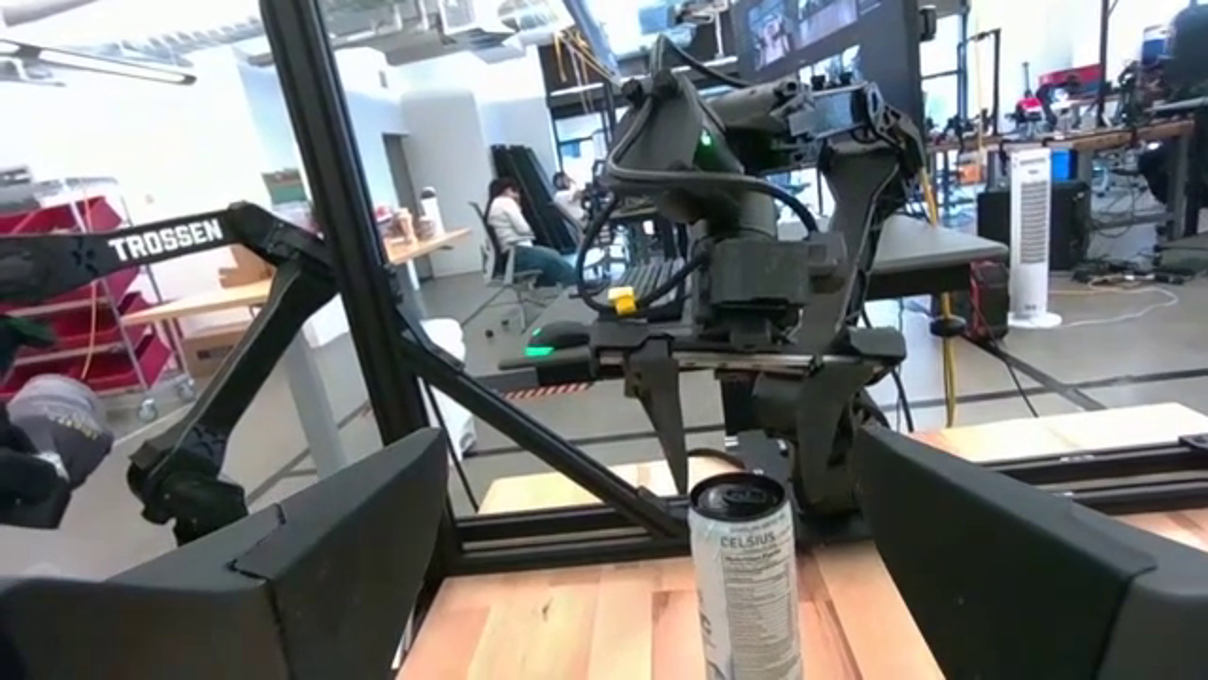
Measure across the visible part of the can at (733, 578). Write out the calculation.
Physical size: about 5.3 cm
Endpoints: (697, 581), (795, 573)
Size in the image = sqrt((795 - 697)^2 + (581 - 573)^2) = 98 px
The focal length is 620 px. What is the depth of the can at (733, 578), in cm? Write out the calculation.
Distance = focal length * physical size / size in the image = 620 * 5.3 / 98 = 33.5 cm
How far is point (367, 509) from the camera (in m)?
0.077
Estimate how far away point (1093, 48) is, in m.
3.925
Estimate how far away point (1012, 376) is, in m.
2.634
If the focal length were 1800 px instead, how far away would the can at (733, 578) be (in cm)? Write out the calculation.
Distance = focal length * physical size / size in the image = 1800 * 5.3 / 98 = 97.3 cm
